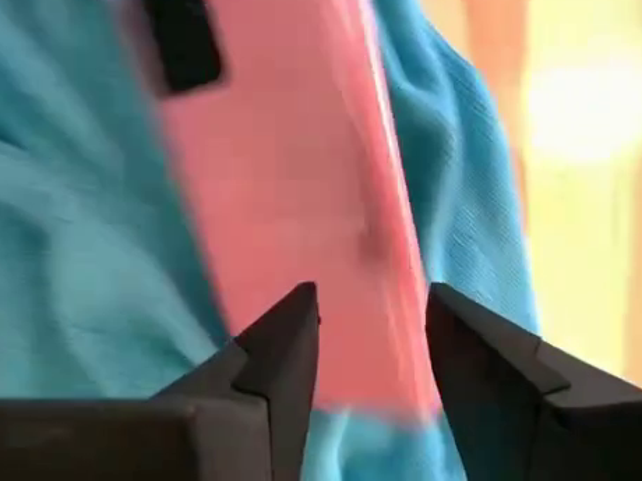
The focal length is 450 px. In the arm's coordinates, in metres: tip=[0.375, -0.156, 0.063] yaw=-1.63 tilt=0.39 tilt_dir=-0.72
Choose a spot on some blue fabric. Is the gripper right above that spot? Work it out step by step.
Blue fabric: at (55, 307)
Where the gripper would land: (341, 278)
Offset right in the picture ≈ -0.090 m
Offset up in the picture ≈ -0.009 m
Picture right, in the arm's axes = (cos(yaw), sin(yaw)) = (cos(-1.63), sin(-1.63)) = (-0.059, -0.998)
Picture up, in the arm's axes = (-sin(yaw), cos(yaw)) = (0.998, -0.059)
Move = offset right × picture right + offset up × picture up = -0.090 × (-0.059, -0.998) + (-0.009) × (0.998, -0.059) = (-0.004, 0.090) m
Goal = tip + move = (0.375, -0.156) + (-0.004, 0.090) = (0.371, -0.066) m
Length of the move = √((-0.004)² + 0.090²) = 0.090 m
Lined up (within 0.02 m)? 0.090 ≥ 0.02, so no
